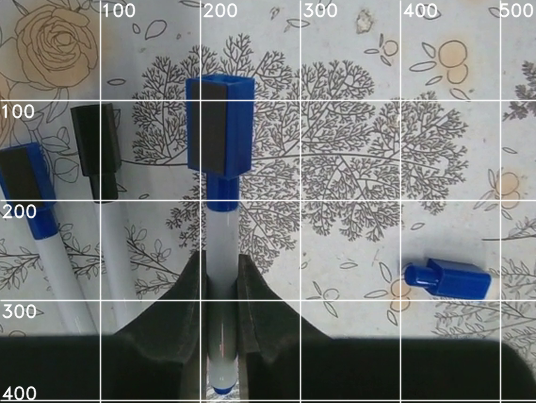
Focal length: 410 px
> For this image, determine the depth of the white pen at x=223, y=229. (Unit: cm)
10.7 centimeters.
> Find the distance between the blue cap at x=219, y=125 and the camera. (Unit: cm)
9.4 centimeters.
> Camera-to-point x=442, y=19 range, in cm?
15.3 centimeters.
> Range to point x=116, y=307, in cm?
15.2 centimeters.
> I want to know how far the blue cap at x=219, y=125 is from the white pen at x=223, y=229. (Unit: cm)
2.8 centimeters.
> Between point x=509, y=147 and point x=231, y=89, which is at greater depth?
Point x=509, y=147.
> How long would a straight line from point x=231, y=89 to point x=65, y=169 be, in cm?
8.3 centimeters.
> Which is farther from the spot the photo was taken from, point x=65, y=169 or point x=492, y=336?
Point x=492, y=336.
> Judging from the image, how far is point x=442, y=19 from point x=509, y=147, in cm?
5.9 centimeters.
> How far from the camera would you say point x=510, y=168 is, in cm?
17.5 centimeters.
